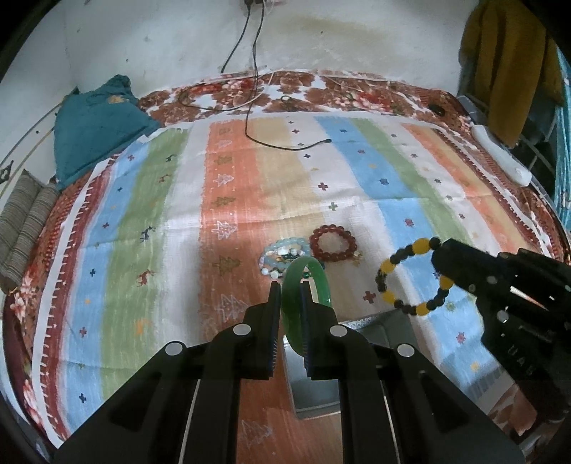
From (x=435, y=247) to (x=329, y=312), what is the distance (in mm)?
91

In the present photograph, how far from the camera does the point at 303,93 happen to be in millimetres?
698

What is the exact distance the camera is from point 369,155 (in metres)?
0.493

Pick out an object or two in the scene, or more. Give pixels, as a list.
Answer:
- green bangle (293, 297)

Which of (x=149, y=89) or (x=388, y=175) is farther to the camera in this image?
(x=149, y=89)

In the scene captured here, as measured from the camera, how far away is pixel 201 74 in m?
0.700

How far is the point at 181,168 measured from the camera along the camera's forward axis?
0.433 metres

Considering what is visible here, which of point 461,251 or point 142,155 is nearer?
point 461,251

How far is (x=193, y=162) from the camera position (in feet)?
1.466

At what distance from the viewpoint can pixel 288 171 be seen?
1.432 ft

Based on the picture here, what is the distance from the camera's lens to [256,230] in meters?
0.346

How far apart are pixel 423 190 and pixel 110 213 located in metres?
0.699

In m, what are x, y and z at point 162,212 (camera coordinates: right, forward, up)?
(-0.230, 0.350, 0.041)

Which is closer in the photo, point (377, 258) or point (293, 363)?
point (293, 363)

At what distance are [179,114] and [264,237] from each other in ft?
2.032

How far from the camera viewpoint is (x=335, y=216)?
1.210 ft

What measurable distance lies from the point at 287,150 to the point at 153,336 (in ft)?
1.484

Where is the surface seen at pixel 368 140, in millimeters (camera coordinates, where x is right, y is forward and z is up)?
(219, 544, 264)
